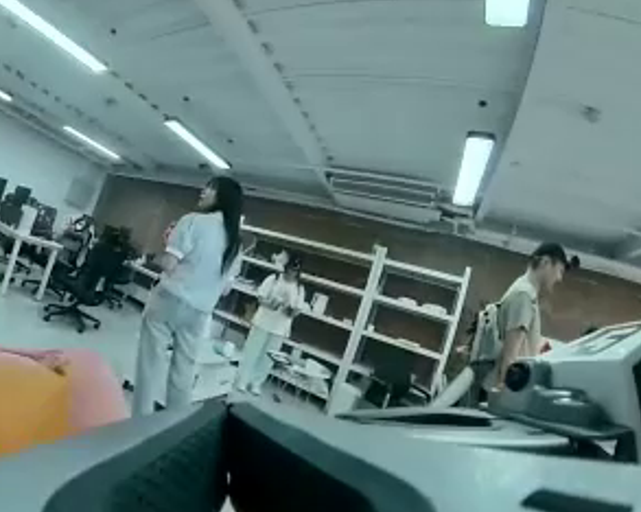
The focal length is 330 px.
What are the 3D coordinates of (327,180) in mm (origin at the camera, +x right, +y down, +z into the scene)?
(103, -979, 4309)

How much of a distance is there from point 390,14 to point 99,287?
11.650 ft

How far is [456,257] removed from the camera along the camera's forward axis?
433.2cm

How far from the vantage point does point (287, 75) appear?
2690mm

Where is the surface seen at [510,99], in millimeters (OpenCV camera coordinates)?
(1459, -1119, 2295)

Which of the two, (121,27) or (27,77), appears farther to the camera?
(27,77)

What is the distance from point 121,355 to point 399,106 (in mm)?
3420

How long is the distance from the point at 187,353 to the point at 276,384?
2.458 m

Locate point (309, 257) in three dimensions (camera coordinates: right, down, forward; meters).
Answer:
(-0.149, 0.015, 4.716)

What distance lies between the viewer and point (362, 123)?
3206 mm

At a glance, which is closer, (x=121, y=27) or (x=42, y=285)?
(x=121, y=27)

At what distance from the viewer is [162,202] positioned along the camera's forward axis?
458.0 centimetres

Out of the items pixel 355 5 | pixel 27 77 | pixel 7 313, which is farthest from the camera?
pixel 27 77

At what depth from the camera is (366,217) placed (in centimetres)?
475.7

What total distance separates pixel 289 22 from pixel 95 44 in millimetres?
2133

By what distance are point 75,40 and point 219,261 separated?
2.297 m

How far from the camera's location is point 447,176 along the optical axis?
12.433 feet

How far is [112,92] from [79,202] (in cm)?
197.4

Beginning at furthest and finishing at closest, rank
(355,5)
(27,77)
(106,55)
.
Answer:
(27,77), (106,55), (355,5)

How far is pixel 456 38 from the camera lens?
6.261ft

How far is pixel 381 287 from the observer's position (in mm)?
4342

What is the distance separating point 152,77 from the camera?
3.031m
